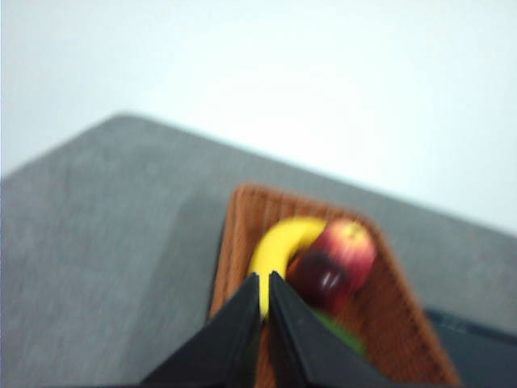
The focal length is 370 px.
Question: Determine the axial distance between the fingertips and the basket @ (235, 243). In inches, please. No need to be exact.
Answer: 8in

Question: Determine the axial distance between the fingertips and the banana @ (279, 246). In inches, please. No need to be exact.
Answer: 9in

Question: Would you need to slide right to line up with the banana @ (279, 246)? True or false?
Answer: True

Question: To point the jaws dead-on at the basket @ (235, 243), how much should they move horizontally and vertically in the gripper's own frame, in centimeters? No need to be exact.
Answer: 3cm to the left and 9cm down

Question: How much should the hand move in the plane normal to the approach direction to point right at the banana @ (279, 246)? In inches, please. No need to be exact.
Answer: 1in to the right and 5in down

